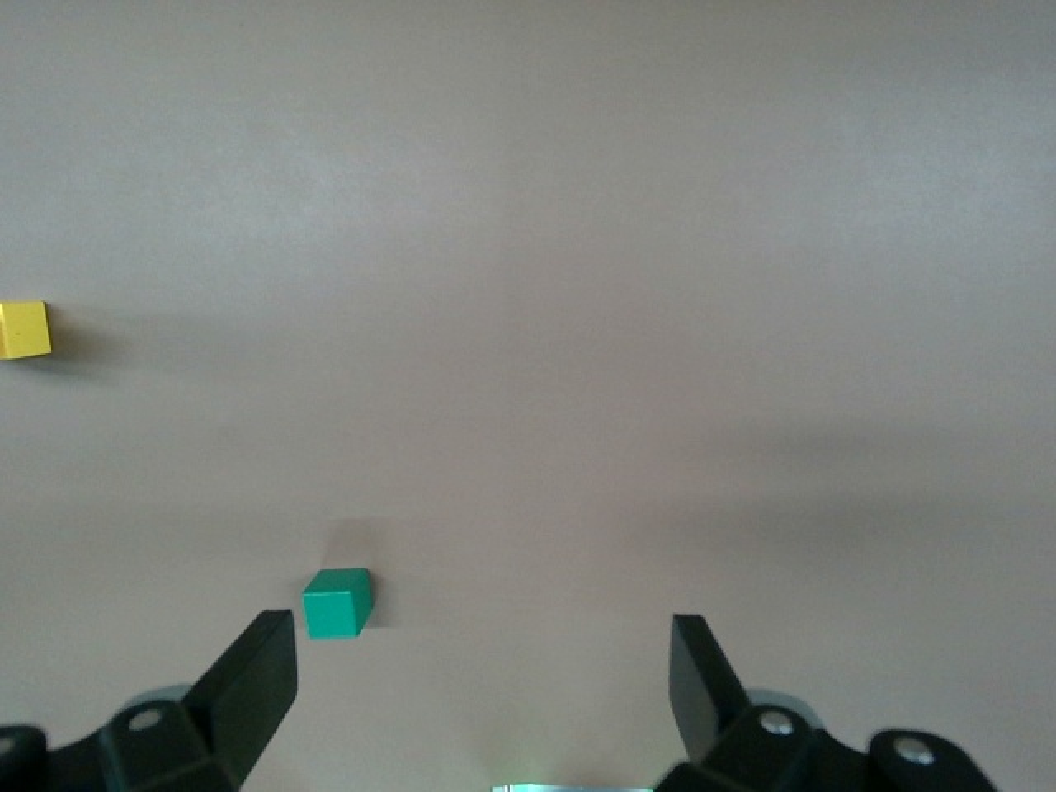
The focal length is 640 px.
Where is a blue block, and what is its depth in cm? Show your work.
Position in the image: (339, 601)
Edges: (335, 569), (339, 638)
Size in the image = √((339 - 335)² + (638 - 569)²) = 69 px
True size ≈ 6.6 cm
Distance from the camera = focal length × true size / size in the image = 640 × 6.6 / 69 = 61.2 cm
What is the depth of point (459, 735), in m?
0.680
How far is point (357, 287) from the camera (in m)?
0.591
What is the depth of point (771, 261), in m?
0.576
